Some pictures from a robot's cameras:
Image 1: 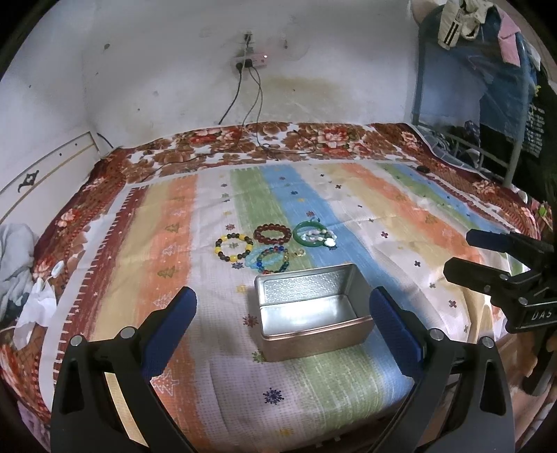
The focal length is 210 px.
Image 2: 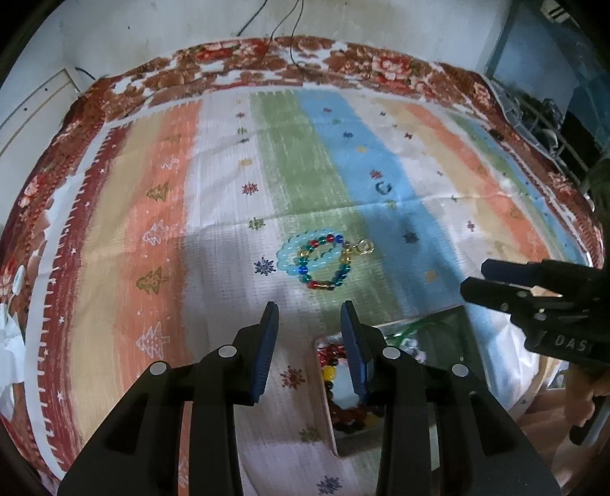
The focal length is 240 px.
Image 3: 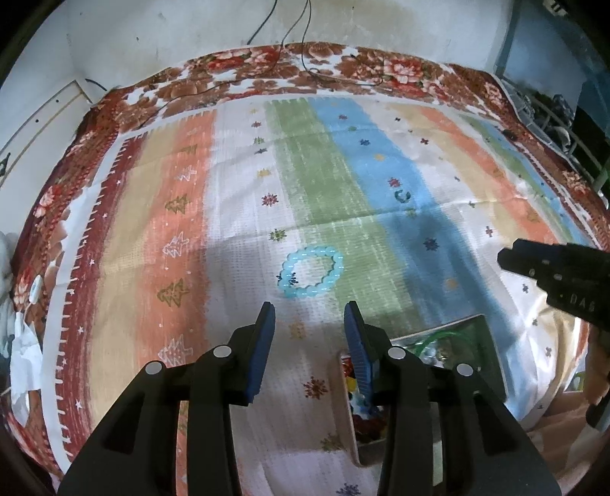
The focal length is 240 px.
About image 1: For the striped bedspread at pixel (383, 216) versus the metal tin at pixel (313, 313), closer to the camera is the metal tin.
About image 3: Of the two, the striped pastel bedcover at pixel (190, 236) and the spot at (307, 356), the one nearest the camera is the spot at (307, 356).
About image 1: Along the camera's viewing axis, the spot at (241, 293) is 0.325 m out.
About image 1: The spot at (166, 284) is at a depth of 0.323 m.
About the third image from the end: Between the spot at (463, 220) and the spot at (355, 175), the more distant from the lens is the spot at (355, 175).
